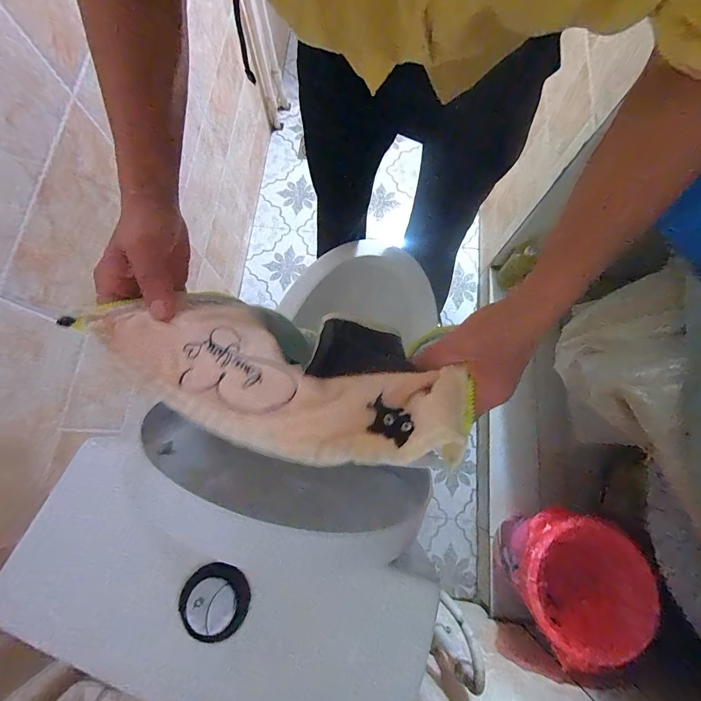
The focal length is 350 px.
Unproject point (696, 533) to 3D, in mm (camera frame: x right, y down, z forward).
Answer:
(570, 302, 580)

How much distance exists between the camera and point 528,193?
0.896m

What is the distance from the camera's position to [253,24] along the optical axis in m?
1.006

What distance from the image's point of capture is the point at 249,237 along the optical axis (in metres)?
1.205

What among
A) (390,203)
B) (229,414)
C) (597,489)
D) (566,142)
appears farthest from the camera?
(390,203)

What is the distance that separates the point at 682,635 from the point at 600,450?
1.217 feet

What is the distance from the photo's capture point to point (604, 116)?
62.3 centimetres

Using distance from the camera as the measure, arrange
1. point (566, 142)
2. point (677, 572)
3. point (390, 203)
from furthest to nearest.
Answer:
point (390, 203) > point (566, 142) > point (677, 572)

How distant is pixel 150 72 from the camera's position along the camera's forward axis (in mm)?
301

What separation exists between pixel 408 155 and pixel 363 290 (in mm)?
763

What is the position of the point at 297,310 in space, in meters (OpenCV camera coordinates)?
(-0.112, -0.085, 0.752)

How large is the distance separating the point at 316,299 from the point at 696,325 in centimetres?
67.2

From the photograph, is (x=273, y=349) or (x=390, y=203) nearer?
(x=273, y=349)

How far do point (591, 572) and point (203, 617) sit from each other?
782 mm

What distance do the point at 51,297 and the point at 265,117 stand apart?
102.5 cm

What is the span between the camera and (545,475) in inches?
36.13

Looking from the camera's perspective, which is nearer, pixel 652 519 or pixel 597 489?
pixel 652 519

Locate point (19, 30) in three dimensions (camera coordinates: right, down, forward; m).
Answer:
(-0.374, -0.361, 0.398)

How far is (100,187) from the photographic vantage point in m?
0.541

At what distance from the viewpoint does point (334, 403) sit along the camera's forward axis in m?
0.252

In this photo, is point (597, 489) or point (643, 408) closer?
point (643, 408)

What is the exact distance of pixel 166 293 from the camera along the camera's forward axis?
302mm

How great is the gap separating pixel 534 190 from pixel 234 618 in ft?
3.295
